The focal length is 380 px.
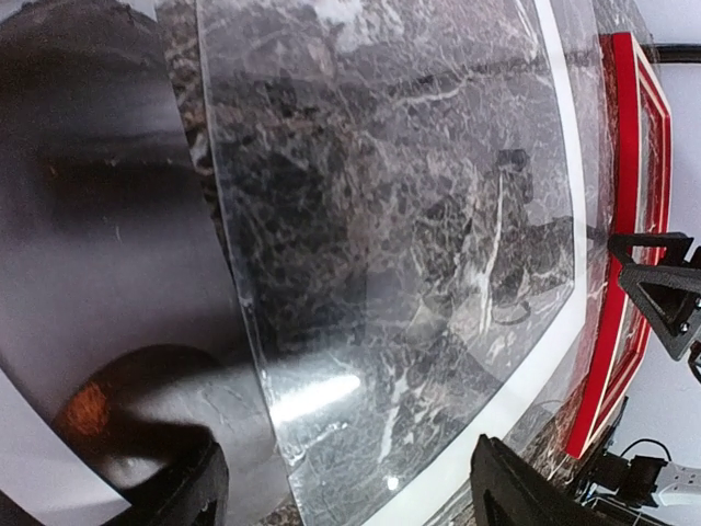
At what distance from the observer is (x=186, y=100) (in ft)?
0.245

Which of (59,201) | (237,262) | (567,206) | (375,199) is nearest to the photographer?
(59,201)

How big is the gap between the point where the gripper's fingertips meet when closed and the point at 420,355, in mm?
56

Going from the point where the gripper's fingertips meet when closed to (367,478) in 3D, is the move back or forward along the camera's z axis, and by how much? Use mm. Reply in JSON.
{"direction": "forward", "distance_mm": 43}

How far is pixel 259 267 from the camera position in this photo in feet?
0.308

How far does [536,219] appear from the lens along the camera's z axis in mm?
175

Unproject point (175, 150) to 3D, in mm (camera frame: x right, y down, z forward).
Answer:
(-37, -25, 75)

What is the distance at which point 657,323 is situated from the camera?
0.198 meters

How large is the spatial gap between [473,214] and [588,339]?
0.234 m

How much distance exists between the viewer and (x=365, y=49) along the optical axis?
9.9cm

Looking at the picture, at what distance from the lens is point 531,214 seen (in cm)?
17.1

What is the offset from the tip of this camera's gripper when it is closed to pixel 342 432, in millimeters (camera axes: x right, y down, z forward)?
(-2, 4, 29)

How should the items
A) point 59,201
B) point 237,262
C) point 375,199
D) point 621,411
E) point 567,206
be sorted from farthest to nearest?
1. point 621,411
2. point 567,206
3. point 375,199
4. point 237,262
5. point 59,201

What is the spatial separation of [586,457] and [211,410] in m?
0.623

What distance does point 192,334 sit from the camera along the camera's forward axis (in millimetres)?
85

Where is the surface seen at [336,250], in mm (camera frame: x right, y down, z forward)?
(-1, -4, 107)

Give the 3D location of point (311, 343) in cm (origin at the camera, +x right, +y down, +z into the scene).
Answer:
(-0.9, 2.3, 10.8)

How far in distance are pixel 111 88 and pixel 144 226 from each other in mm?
31

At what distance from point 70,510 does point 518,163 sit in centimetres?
21.1

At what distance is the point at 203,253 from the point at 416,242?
0.233ft

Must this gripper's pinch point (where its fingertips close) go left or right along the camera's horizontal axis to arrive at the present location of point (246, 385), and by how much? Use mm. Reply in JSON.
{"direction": "left", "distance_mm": 28}

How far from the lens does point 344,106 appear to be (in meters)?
0.099

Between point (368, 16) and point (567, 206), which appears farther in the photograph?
point (567, 206)

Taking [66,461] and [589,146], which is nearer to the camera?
[66,461]

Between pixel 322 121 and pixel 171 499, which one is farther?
pixel 322 121

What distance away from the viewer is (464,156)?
13.2 centimetres

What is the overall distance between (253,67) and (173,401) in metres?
0.085
